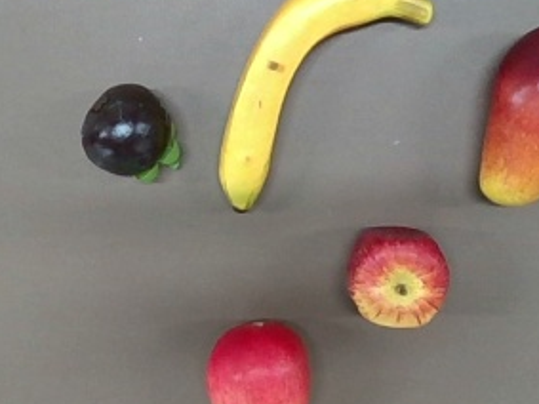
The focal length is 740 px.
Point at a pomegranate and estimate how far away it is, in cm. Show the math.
Position in the image: (259, 378)
Endpoints: (206, 380), (311, 380)
Apparent size = 311 − 206 = 105 px
Actual size ≈ 7.3 cm
Depth = focal length × actual size / apparent size = 740 × 7.3 / 105 = 51.4 cm
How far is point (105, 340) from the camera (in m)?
0.573
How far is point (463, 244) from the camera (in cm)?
53.2
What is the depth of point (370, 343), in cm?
55.5
